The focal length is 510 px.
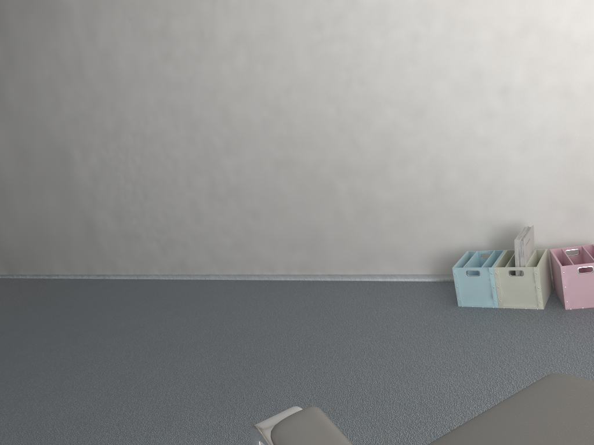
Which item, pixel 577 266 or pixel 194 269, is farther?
pixel 194 269

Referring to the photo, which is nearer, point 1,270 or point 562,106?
point 562,106

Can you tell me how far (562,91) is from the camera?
224 cm

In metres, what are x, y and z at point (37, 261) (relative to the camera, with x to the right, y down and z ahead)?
(-2.64, 0.39, 5.24)

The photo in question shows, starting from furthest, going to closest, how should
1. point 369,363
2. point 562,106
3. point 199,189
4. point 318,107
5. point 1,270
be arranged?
point 1,270 > point 199,189 > point 318,107 > point 562,106 > point 369,363

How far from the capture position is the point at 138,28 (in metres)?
3.54

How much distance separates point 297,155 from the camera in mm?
3109

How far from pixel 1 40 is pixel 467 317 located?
448 cm

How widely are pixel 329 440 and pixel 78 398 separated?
230cm

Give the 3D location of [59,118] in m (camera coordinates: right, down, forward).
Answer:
(-2.01, -0.88, 4.34)

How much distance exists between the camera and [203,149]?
3524mm

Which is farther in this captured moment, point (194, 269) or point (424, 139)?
point (194, 269)

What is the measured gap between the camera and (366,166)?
2.87 meters

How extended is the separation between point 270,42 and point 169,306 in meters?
1.79

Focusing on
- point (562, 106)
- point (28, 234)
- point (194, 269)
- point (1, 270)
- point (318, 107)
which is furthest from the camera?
point (1, 270)

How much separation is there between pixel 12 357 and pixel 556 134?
3195 mm

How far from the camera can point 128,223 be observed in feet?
13.8

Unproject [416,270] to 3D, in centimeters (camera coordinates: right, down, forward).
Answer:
(67, 27, 288)

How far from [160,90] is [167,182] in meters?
0.67

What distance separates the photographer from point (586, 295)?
2.13 m

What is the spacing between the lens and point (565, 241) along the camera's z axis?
2405 millimetres

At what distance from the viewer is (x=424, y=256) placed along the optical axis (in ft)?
9.27

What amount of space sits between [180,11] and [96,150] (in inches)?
57.8
